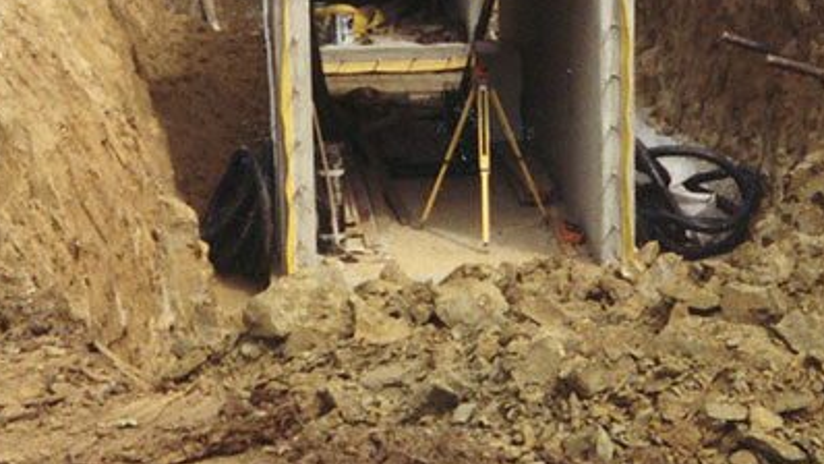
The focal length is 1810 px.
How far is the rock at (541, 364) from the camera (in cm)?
660.9
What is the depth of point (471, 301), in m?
7.617
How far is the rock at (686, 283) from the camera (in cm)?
792.6
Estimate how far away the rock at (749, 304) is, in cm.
727.3
